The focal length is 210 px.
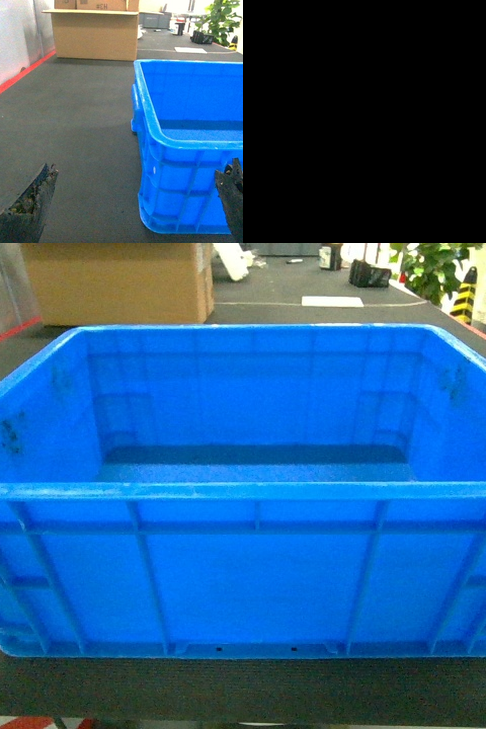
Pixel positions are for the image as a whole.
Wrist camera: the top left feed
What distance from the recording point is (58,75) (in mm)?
942

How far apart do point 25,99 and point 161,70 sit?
1.568 ft

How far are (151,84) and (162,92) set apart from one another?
0.126 feet

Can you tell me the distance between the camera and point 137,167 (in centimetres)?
42.1

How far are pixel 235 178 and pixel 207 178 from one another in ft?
0.529

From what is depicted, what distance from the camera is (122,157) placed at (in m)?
0.448

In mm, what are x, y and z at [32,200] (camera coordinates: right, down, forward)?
(-35, 31, 79)

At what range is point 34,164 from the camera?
0.423 m

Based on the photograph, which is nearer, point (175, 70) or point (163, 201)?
point (163, 201)

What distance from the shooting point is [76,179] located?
38.8 centimetres

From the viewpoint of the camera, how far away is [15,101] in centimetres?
69.1

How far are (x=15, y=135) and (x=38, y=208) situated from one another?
1.632ft

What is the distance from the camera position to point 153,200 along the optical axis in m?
0.271

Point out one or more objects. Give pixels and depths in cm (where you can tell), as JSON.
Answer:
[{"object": "cardboard carton", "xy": [96, 33]}, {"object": "dark ribbed bench", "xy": [55, 131], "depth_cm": 53.5}]

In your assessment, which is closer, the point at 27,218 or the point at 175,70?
the point at 27,218

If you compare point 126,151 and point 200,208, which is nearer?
point 200,208

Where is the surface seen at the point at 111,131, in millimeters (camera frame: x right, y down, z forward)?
(-27, 27, 539)

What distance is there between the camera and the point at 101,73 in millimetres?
982
